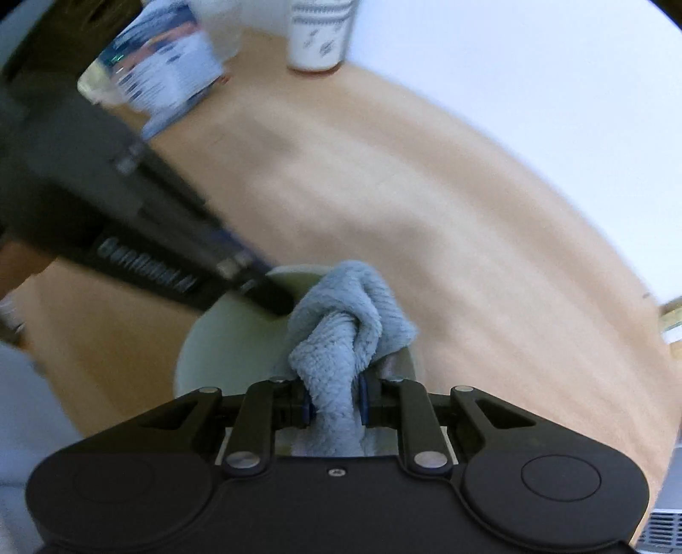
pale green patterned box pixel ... Not in view.
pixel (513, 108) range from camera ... 276 millimeters.
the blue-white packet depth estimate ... 236 millimeters.
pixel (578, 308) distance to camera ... 239 millimeters.
